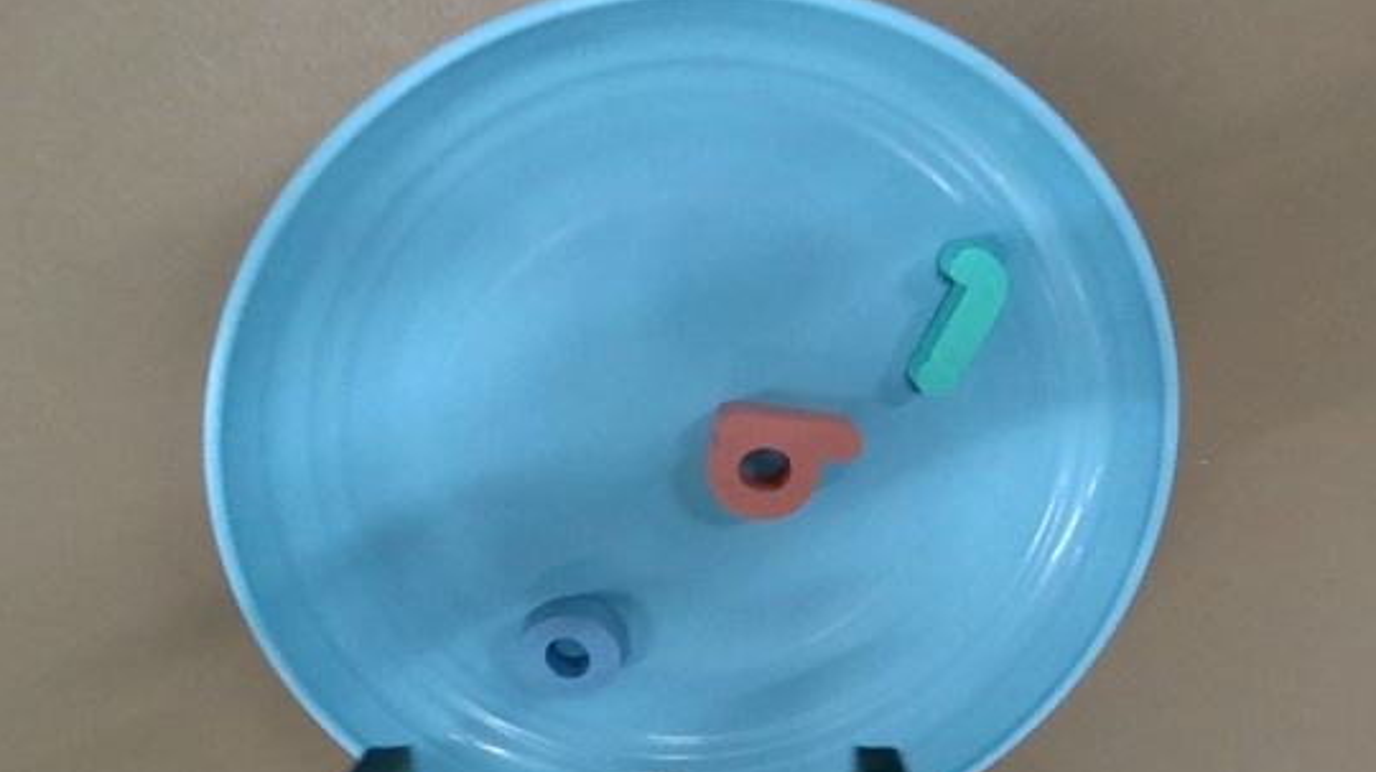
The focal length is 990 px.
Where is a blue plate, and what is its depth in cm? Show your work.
Position in the image: (656, 200)
Edges: (207, 422), (1175, 422)
Size in the image = 1175 − 207 = 968 px
True size ≈ 19.4 cm
Distance = focal length × true size ÷ size in the image = 990 × 19.4 ÷ 968 = 19.8 cm
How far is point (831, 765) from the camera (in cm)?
23.8
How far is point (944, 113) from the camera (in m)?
0.190
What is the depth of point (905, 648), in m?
0.237
